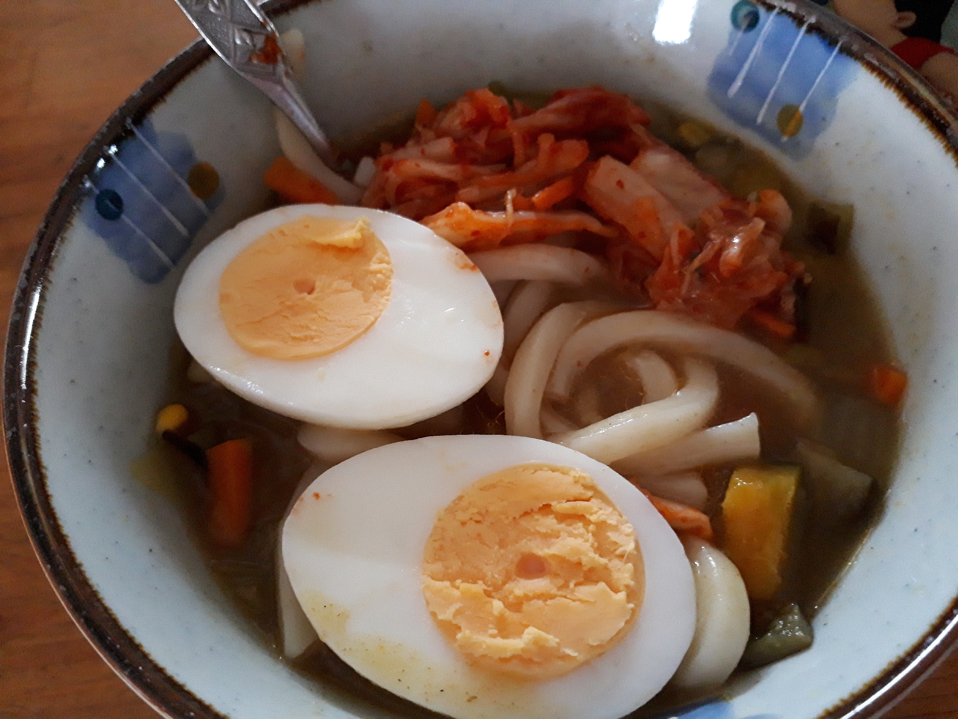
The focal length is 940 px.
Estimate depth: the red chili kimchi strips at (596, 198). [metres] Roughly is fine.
0.17 metres.
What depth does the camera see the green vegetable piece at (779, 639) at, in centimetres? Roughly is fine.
15 centimetres.
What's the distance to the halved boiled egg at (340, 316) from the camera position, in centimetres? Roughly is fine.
15 centimetres.
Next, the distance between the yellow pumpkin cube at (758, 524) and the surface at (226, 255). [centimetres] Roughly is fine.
10 centimetres.
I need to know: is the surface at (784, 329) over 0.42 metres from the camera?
No.
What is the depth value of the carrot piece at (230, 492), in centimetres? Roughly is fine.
16 centimetres.
